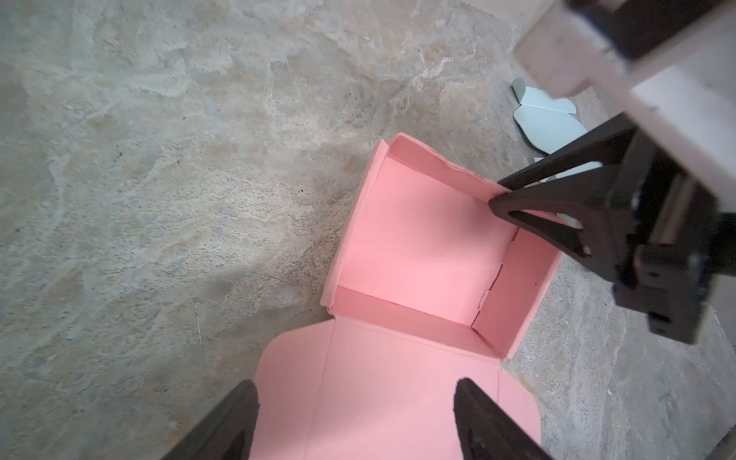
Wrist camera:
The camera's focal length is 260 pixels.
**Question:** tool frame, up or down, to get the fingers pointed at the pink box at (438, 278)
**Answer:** down

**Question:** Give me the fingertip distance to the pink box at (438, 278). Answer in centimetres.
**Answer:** approx. 14.2 centimeters

